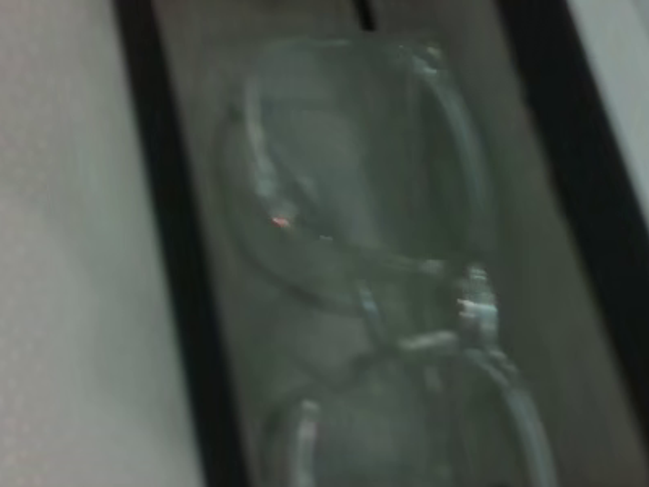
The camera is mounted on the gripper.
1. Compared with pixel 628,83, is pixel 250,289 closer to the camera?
yep
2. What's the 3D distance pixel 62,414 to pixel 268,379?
That's roughly 4.8 cm.
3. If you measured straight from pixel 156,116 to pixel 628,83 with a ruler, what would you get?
Roughly 24.4 cm in a straight line.
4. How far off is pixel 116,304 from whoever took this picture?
Depth: 21.6 cm.
